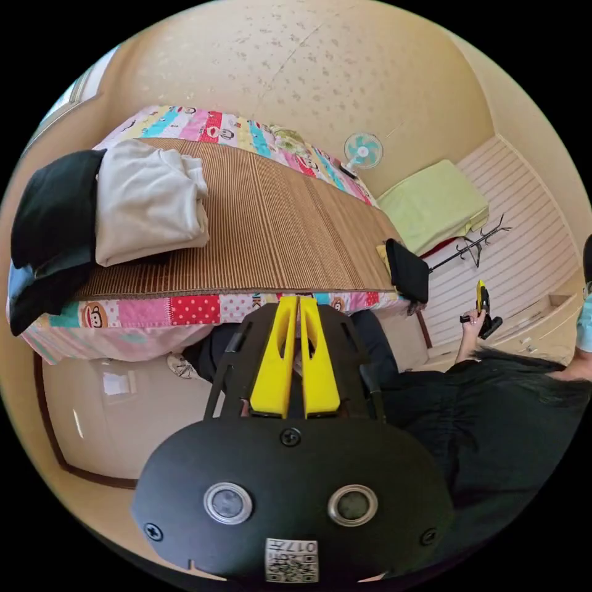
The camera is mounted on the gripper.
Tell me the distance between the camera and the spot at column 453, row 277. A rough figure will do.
208 cm.
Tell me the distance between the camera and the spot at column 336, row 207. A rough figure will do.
96 cm.
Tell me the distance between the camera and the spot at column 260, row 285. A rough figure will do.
46 cm.
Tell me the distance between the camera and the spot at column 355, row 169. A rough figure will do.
153 cm.
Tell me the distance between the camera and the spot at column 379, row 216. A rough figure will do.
135 cm.
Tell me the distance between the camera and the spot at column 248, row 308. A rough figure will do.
43 cm.
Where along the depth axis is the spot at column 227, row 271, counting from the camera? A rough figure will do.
42 cm.
